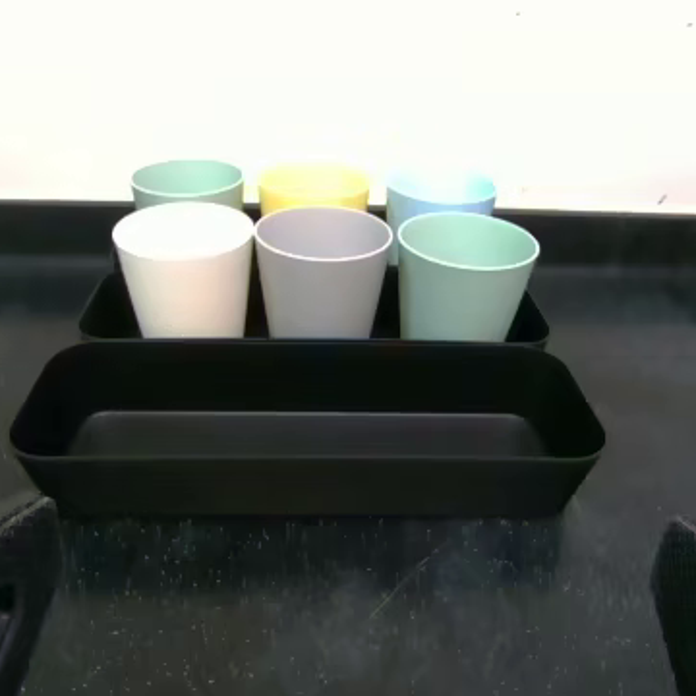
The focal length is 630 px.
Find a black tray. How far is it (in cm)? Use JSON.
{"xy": [298, 474], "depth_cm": 28.0}
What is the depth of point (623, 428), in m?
0.372
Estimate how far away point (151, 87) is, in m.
0.481
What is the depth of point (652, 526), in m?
0.303
